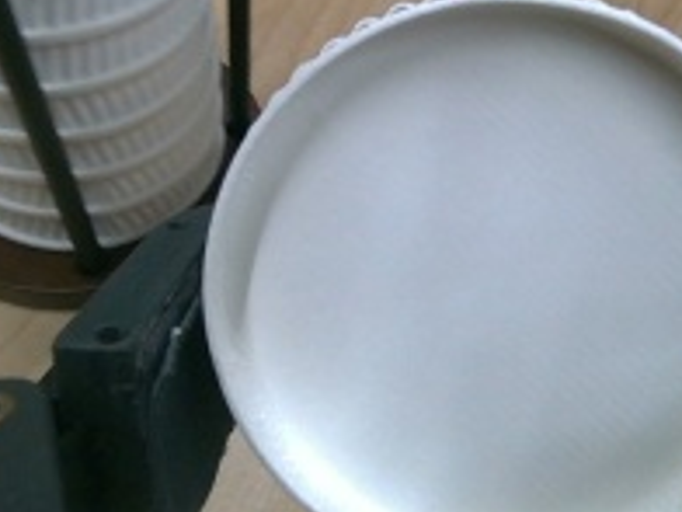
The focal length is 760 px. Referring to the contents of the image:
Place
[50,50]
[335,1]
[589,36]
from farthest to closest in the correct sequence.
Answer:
[335,1]
[50,50]
[589,36]

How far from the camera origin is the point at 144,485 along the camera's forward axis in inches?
2.90

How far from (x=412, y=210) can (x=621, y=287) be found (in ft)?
0.073

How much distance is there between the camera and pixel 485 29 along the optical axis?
0.228ft

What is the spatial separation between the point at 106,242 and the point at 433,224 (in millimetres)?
158

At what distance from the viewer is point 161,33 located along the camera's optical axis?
17.4cm

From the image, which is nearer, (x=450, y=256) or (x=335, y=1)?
(x=450, y=256)

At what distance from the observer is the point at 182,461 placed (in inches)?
3.13

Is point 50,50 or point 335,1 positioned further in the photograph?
point 335,1

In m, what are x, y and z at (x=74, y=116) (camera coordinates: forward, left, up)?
(0.176, 0.060, 0.032)

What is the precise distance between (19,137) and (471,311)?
0.452 feet

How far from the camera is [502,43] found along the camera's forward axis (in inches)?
2.75

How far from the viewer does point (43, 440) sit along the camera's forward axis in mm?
65

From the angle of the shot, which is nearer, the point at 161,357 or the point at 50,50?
the point at 161,357

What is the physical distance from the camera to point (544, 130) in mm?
72

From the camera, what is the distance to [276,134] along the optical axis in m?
0.074

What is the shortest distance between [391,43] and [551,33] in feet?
0.050

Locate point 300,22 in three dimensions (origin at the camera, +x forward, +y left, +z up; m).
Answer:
(0.297, 0.015, 0.093)

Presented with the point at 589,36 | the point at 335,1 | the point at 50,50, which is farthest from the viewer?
the point at 335,1

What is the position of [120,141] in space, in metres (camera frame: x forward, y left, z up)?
(0.188, 0.053, 0.028)

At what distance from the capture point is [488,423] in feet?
0.254

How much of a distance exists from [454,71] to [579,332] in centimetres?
2.9
